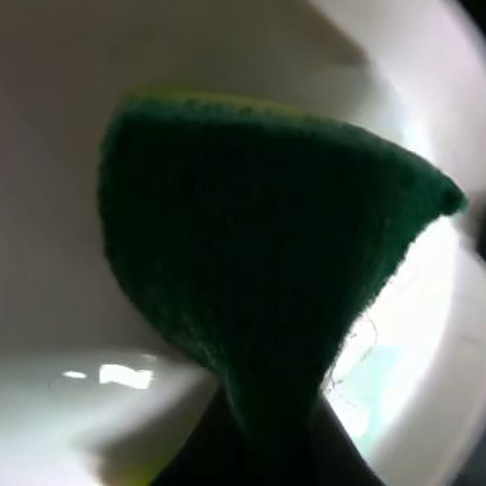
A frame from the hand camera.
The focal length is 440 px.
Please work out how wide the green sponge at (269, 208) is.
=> 5.5 centimetres.
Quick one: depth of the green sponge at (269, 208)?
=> 7.4 centimetres.
